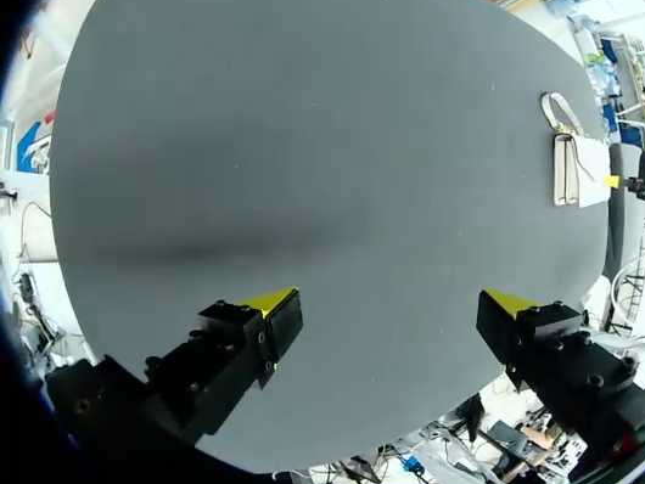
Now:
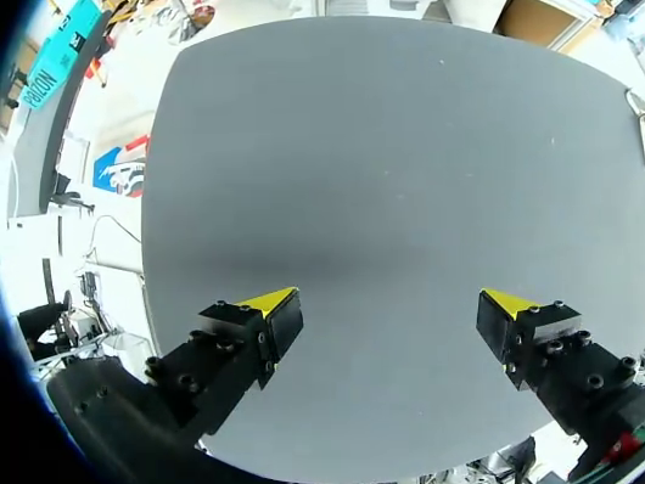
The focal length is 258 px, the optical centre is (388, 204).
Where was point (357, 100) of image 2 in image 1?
[290, 33]
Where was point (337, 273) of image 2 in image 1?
[268, 233]
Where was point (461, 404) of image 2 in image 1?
[418, 365]
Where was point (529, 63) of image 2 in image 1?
[478, 15]
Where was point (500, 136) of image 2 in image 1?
[445, 80]
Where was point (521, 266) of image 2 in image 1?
[466, 217]
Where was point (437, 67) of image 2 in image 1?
[382, 5]
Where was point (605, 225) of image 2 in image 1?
[545, 179]
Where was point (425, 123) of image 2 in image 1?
[365, 60]
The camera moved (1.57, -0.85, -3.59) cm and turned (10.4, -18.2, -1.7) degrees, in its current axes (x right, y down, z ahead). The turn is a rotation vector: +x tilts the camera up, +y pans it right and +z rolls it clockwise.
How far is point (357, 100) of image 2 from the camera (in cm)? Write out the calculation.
Match in image 1: (290, 33)
Lens distortion: too large to triangulate
Depth ≈ 28.2 cm
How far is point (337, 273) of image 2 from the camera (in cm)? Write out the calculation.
Match in image 1: (268, 233)
Lens distortion: too large to triangulate
Depth ≈ 25.3 cm
